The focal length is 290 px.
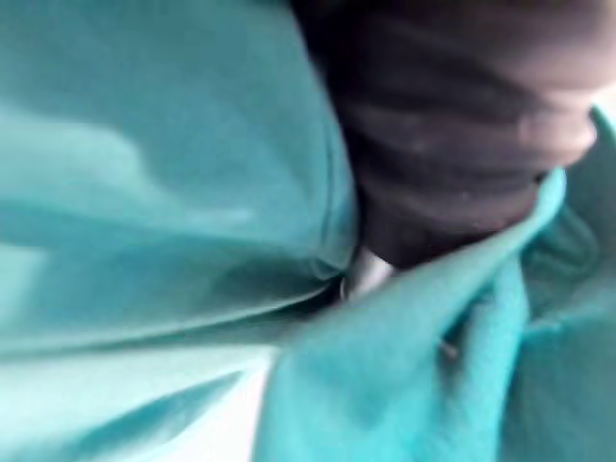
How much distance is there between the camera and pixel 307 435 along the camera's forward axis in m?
0.061

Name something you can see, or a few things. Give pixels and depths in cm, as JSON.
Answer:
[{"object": "teal cloth", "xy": [144, 193], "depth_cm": 5.3}]

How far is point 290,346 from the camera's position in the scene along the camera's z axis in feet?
0.213

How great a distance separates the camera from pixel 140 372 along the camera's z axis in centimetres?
6.3

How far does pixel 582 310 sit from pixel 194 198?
3.72 inches

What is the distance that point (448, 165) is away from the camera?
0.053 meters

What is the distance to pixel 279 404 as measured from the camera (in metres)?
0.062

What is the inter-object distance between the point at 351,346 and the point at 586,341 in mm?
57

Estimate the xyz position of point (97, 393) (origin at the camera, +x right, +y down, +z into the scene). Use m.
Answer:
(-0.046, 0.032, 0.061)

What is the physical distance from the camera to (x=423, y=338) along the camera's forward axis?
0.062 meters

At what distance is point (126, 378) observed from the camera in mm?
62

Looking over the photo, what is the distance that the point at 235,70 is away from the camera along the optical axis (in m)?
0.050

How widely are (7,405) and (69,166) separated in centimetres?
4.8

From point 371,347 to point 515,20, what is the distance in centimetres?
6.1

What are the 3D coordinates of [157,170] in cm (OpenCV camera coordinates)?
(-2.9, -1.3, 5.3)
